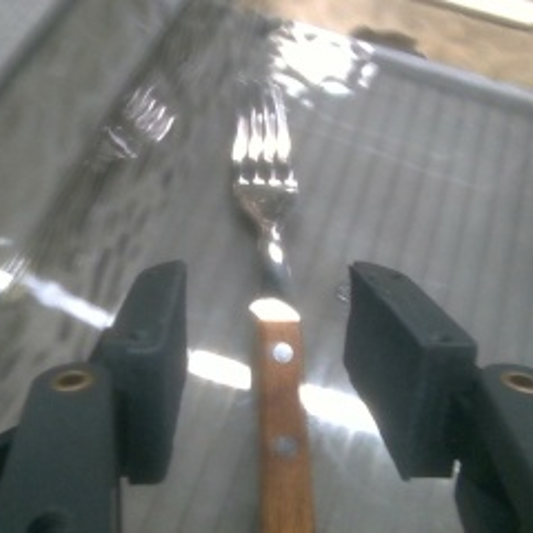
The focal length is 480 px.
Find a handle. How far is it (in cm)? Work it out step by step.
Location: (285, 443)
Endpoints: (261, 425), (305, 424)
Size in the image = √((305 - 261)² + (425 - 424)²) = 44 px
Actual size ≈ 1.4 cm
Depth = focal length × actual size / size in the image = 480 × 1.4 / 44 = 15.3 cm
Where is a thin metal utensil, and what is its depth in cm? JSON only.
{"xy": [265, 185], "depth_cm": 19.8}
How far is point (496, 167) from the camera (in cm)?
20.5
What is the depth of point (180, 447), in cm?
15.7
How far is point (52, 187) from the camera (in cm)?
19.5
